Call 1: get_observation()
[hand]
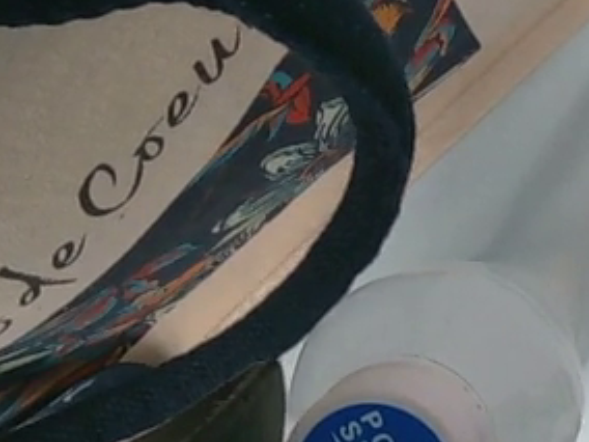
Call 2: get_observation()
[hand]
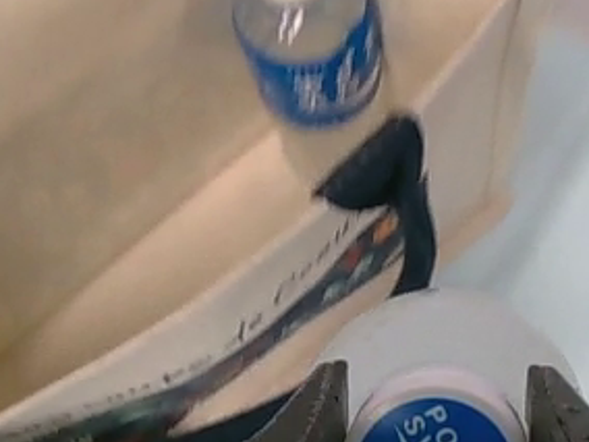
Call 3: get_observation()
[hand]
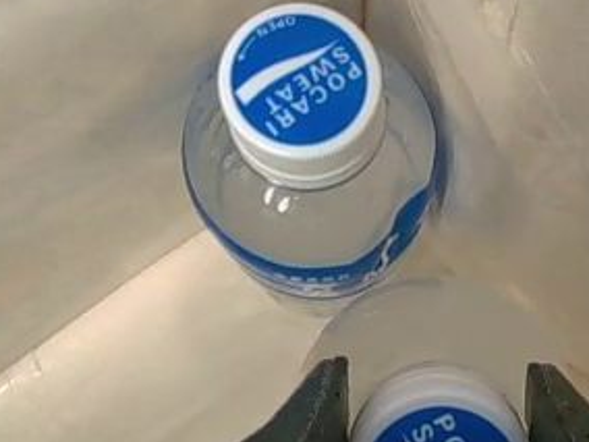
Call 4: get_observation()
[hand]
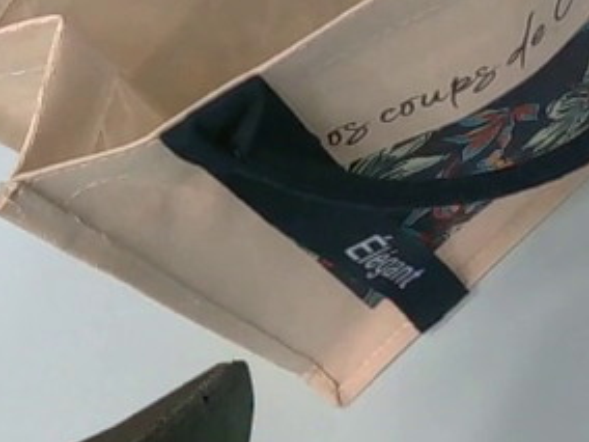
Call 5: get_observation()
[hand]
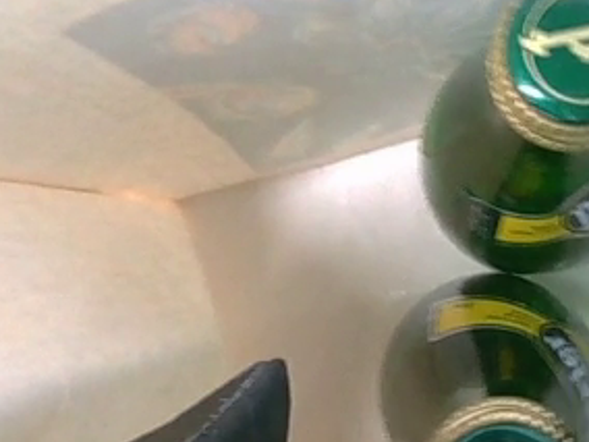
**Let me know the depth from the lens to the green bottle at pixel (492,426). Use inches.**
about 4.8in

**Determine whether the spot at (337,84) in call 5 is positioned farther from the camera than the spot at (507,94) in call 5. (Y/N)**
Y

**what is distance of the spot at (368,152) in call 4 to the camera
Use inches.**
about 13.7in

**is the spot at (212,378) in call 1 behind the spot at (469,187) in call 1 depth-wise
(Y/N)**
N

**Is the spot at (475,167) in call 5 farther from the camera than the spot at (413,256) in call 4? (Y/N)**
N

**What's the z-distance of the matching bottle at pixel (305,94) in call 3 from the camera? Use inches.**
about 5.9in

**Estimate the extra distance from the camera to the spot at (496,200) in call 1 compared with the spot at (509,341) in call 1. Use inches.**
about 6.3in

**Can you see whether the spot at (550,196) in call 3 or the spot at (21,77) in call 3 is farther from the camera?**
the spot at (21,77) in call 3

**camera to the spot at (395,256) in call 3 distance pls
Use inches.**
about 7.7in

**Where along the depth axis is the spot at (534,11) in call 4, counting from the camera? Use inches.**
about 11.7in

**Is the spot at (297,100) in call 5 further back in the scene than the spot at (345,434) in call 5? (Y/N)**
N

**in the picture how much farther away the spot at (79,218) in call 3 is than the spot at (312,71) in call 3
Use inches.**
about 4.1in

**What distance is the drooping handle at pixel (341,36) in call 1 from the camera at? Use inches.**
about 4.2in

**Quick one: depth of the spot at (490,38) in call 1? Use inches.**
about 10.9in

